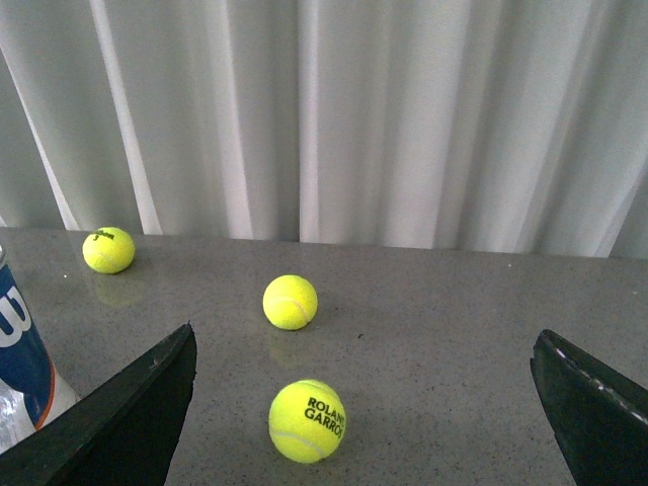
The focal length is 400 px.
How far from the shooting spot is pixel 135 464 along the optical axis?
0.075 m

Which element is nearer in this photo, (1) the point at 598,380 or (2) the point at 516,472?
(1) the point at 598,380

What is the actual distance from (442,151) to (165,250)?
18.98 inches

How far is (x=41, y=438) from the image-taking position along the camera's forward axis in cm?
6.3

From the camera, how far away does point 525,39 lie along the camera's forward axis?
1.818 ft

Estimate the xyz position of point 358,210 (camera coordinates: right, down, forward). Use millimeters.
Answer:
(60, -66, 702)

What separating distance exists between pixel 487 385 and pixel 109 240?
53.9cm

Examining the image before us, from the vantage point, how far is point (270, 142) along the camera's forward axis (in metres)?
0.638

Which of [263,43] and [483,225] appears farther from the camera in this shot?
[483,225]

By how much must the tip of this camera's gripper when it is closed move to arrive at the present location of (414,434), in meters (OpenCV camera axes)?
(0.079, 0.159, 0.288)

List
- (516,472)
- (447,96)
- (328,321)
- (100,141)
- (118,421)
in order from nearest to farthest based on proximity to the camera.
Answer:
(118,421)
(516,472)
(328,321)
(447,96)
(100,141)

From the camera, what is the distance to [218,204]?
71.5 cm

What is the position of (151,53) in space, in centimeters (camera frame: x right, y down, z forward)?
(-24.5, -27.6, 56.6)

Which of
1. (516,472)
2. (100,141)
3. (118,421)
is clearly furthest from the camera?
(100,141)

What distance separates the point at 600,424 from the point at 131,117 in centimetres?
65.9

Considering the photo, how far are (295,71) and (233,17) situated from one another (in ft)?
0.369

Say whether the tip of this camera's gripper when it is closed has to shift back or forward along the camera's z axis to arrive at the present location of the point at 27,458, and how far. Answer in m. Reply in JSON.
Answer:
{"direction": "back", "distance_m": 0.041}

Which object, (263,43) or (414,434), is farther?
(263,43)

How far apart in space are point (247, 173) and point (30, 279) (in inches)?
14.17

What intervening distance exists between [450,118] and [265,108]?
0.275 metres

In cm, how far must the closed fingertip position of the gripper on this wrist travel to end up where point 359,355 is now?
39.6

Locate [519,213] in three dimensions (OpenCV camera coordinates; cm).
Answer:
(32.6, -5.8, 66.9)

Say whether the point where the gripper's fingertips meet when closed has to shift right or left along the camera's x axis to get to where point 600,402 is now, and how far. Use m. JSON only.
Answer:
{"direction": "right", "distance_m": 0.045}

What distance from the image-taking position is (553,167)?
2.079ft

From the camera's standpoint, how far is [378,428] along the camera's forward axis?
0.394 m

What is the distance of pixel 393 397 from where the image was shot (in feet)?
1.404

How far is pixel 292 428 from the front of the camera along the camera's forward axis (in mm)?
329
